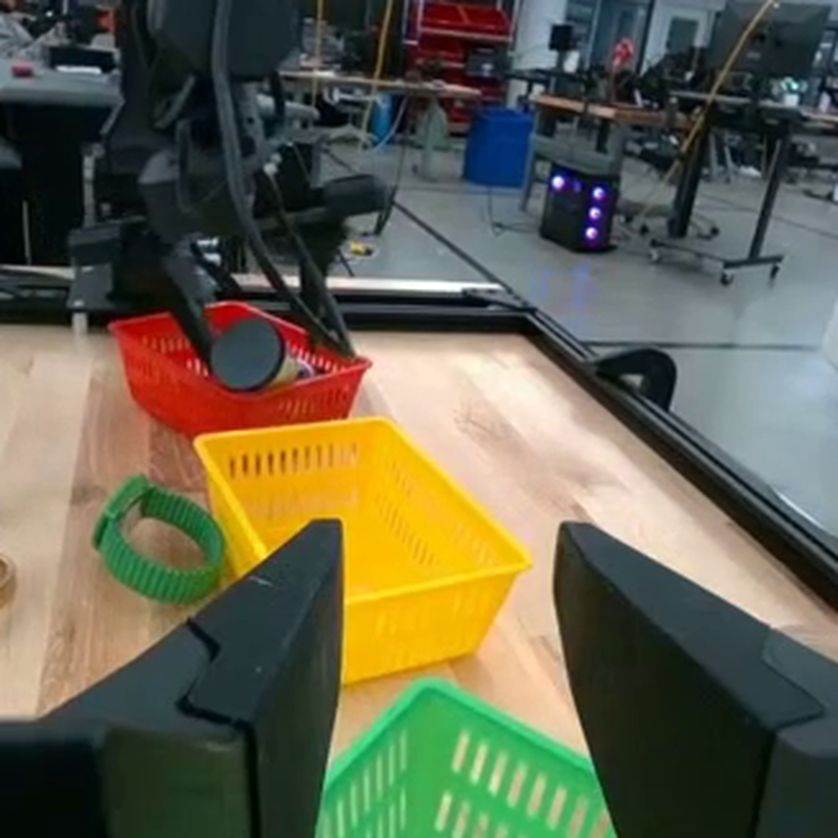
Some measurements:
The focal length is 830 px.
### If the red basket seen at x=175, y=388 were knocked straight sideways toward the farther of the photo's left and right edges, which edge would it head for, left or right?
right

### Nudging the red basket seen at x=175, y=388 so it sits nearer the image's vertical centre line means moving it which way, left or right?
right

